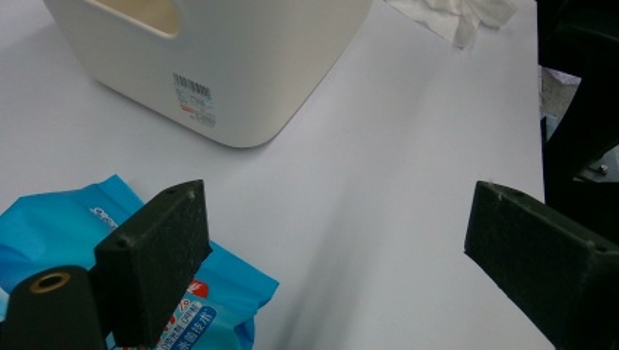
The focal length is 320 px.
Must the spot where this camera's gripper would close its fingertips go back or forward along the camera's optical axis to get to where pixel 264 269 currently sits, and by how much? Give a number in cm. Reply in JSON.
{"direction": "forward", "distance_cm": 7.8}

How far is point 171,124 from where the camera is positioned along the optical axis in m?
0.239

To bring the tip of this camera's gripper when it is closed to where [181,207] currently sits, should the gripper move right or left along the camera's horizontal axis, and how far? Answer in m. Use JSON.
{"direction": "left", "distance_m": 0.041}

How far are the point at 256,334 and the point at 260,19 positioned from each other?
158 millimetres

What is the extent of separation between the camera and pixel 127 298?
62mm

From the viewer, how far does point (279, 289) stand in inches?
7.32

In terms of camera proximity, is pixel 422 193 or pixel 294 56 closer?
pixel 294 56

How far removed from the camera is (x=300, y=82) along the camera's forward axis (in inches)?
8.83

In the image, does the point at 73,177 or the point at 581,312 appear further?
the point at 73,177

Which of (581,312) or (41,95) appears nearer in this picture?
(581,312)

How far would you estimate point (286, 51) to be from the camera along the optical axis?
0.171 metres

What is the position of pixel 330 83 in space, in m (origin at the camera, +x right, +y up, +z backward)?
(0.019, 0.084, -0.291)

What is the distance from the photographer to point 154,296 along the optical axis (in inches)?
2.62

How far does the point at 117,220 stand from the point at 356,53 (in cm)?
26.6

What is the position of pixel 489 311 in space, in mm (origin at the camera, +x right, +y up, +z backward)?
(113, -86, -198)

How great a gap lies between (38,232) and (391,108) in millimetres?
256

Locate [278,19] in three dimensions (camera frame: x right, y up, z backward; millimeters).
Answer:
(-14, 71, -144)

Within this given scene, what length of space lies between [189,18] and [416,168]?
189 mm

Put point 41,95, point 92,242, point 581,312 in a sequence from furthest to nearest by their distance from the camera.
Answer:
point 41,95
point 92,242
point 581,312

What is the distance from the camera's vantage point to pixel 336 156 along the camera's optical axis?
24.6 centimetres

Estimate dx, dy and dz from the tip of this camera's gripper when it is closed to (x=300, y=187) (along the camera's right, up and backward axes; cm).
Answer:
(-1.6, -0.1, -11.3)

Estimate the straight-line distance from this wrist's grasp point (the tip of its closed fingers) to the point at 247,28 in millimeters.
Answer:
86

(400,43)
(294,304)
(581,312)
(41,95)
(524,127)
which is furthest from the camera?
(400,43)

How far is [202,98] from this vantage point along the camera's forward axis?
0.189 meters

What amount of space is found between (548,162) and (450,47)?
294mm

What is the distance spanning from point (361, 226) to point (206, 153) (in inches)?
4.80

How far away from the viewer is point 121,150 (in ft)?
0.722
